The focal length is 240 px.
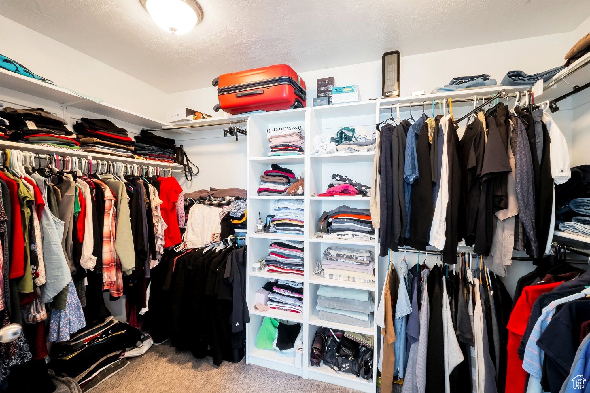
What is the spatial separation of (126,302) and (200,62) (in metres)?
2.24

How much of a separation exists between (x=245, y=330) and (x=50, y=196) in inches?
67.1

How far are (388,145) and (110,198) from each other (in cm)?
198

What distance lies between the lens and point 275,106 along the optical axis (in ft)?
6.37

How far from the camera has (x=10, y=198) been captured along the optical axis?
127 cm

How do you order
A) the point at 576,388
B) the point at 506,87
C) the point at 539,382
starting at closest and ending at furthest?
the point at 576,388 → the point at 539,382 → the point at 506,87

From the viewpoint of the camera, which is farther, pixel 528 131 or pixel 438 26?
pixel 438 26

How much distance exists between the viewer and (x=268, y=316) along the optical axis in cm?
205

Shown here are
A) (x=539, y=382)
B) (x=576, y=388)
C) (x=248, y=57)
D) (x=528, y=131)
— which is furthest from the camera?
(x=248, y=57)

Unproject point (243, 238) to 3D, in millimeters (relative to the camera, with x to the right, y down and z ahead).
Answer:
(-475, 384, 2199)

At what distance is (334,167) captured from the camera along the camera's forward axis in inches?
86.7

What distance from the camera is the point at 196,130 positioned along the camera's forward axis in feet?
8.63

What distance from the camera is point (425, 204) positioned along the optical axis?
1.43 metres

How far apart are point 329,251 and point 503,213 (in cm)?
115

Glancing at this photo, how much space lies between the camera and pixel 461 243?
5.60ft

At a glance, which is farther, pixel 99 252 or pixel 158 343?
pixel 158 343

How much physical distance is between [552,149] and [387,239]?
0.92 meters

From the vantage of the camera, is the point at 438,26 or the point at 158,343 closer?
the point at 438,26

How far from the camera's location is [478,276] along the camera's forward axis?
1.60 metres

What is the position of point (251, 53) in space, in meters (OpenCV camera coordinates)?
(-0.37, -1.21, 2.04)

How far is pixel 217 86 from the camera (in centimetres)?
196

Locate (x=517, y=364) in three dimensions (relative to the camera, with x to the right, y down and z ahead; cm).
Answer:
(114, 86, 123)

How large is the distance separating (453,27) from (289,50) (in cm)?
119
